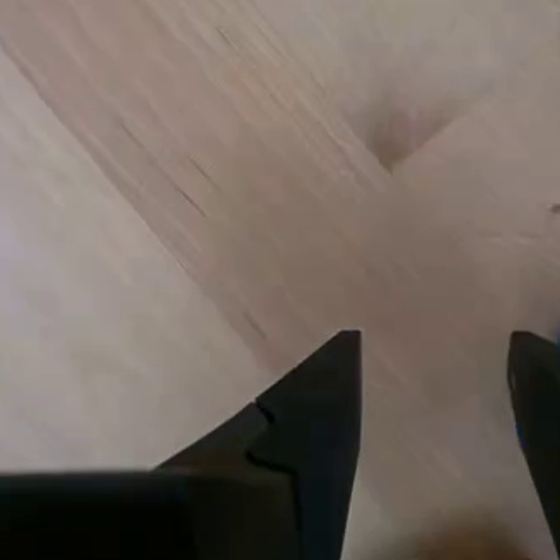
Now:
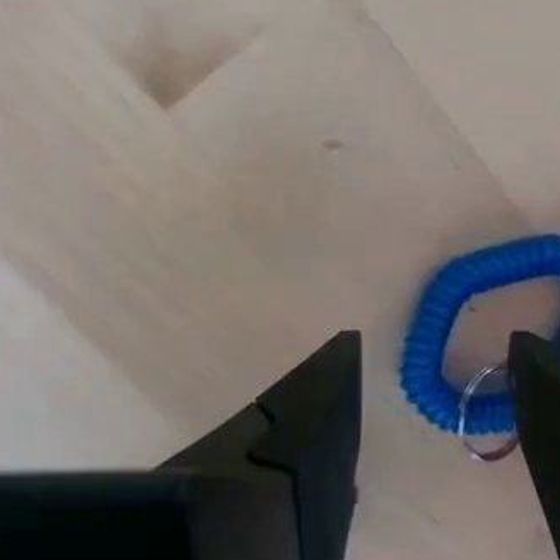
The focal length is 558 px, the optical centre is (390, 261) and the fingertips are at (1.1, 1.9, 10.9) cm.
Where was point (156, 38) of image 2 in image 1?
[385, 101]
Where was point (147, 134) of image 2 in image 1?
[368, 193]
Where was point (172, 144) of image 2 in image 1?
[391, 203]
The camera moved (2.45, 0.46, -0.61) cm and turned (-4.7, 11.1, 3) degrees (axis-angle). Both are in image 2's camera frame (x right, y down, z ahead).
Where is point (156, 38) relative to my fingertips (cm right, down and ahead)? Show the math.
Match in image 1: (385, 101)
Lens distortion: small
Corrected for the turn = (385, 101) rotated by (4.7, -11.1, -3) degrees = (263, 49)
Shift in x = 263 − 156 = 107 px
Pixels from centre = 263 − 390 = -127 px
Depth = (focal length × move right − pixels from centre × move ahead) / shift = (558 × 2.45 − (-127) × (-0.61)) / 107 = (1367.1 − 77.47) / 107 = 1289.63 / 107 = 12.1 cm
Right of the camera = (x − centre x) × depth / focal length = (156 − 390) × 12.1 / 558 = -5.1 cm
Down from the camera = (y − centre y) × depth / focal length = (38 − 261) × 12.1 / 558 = -4.8 cm
Offset = (right, down, depth) − fingertips = (-5.1, -4.8, 12.1) − (1.1, 1.9, 10.9) = (-6.2, -6.7, 1.2) cm
If I closed now, would that point be between the fingertips? no
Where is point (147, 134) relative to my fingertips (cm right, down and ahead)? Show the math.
Match in image 1: (368, 193)
Lens distortion: small
Corrected for the turn = (368, 193) rotated by (4.7, -11.1, -3) degrees = (251, 147)
Shift in x = 251 − 147 = 104 px
Pixels from centre = 251 − 390 = -139 px
Depth = (focal length × move right − pixels from centre × move ahead) / shift = (558 × 2.45 − (-139) × (-0.61)) / 104 = (1367.1 − 84.79) / 104 = 1282.31 / 104 = 12.3 cm
Right of the camera = (x − centre x) × depth / focal length = (147 − 390) × 12.3 / 558 = -5.4 cm
Down from the camera = (y − centre y) × depth / focal length = (134 − 261) × 12.3 / 558 = -2.8 cm
Offset = (right, down, depth) − fingertips = (-5.4, -2.8, 12.3) − (1.1, 1.9, 10.9) = (-6.5, -4.7, 1.4) cm
If I closed now, would that point be between the fingertips? no
